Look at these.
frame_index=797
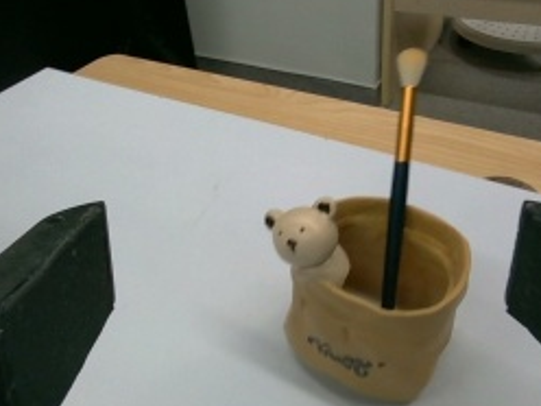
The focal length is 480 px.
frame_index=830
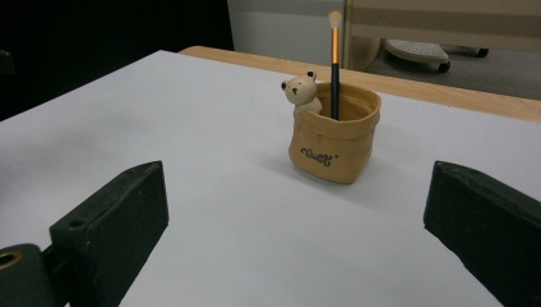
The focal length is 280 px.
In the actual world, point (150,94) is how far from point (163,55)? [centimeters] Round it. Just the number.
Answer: 19
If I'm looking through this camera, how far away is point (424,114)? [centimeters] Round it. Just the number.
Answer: 35
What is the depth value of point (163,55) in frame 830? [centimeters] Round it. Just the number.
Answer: 63
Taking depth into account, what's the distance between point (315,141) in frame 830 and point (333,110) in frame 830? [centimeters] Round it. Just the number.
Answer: 4
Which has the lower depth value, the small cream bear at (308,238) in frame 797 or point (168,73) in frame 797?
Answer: small cream bear at (308,238) in frame 797
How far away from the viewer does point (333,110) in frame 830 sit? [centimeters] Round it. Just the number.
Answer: 27
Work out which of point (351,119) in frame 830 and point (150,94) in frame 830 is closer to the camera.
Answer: point (351,119) in frame 830
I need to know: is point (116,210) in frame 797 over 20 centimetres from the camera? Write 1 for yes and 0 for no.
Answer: 1
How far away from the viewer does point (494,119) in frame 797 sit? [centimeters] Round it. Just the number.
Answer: 146
